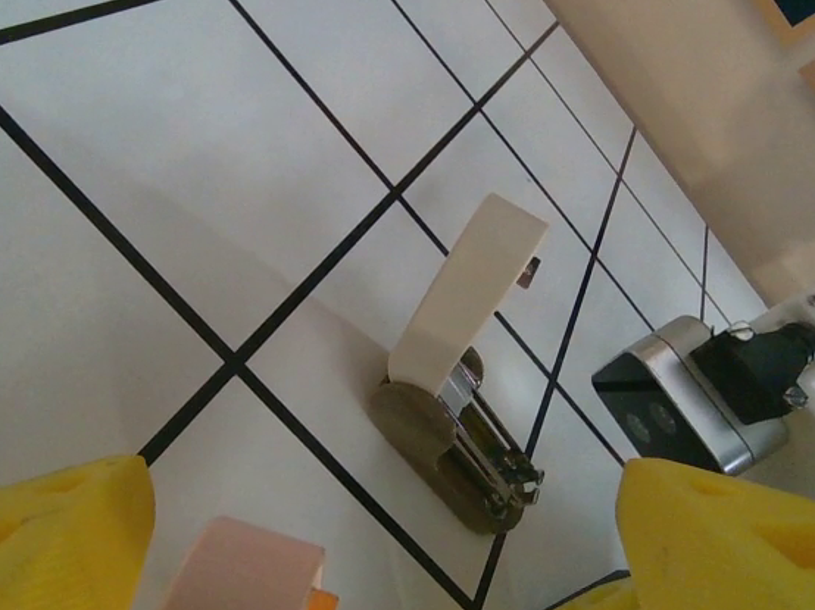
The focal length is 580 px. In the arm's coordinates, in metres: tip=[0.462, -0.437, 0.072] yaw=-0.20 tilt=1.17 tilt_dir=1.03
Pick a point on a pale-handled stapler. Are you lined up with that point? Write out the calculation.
Pale-handled stapler: pixel (430, 410)
Going straight down, the gripper lands at: (225, 534)
Error right in the image ≈ 0.043 m
Error up in the image ≈ 0.033 m
Image right, in the arm's axes = (cos(yaw), sin(yaw)) = (cos(-0.20), sin(-0.20)) = (0.980, -0.199)
Image up, in the arm's axes = (-sin(yaw), cos(yaw)) = (0.199, 0.980)
Move = error right · image right + error up · image up = 0.043 · (0.980, -0.199) + 0.033 · (0.199, 0.980) = (0.049, 0.024) m
New position = tip + move = (0.462, -0.437) + (0.049, 0.024) = (0.511, -0.413) m
Length of the move = √(0.049² + 0.024²) = 0.055 m
Lined up (within 0.02 m)? 0.055 ≥ 0.02, so no
